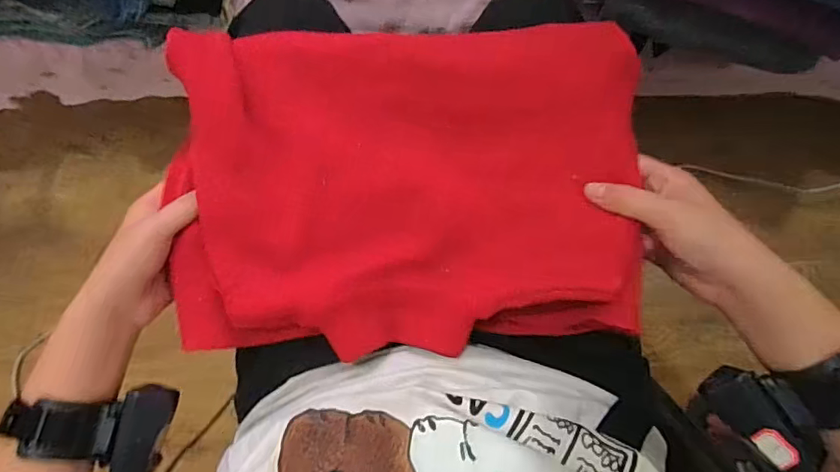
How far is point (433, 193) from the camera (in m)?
0.362
